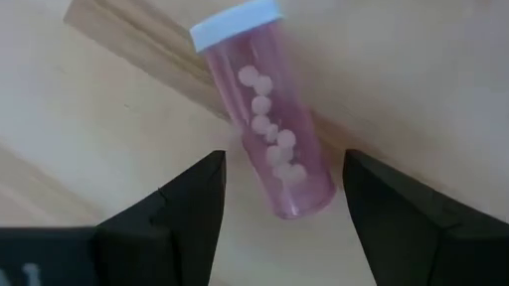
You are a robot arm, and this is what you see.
How long would the white cap be if I held it up to a ruler? Roughly is fine. Answer: roughly 26 millimeters
How far is the white cap from me, looking through this camera? Roughly is fine. Answer: roughly 91 millimeters
How far into the scene is the pink bottle, counting from the camera? Roughly is fine. Answer: roughly 93 millimeters
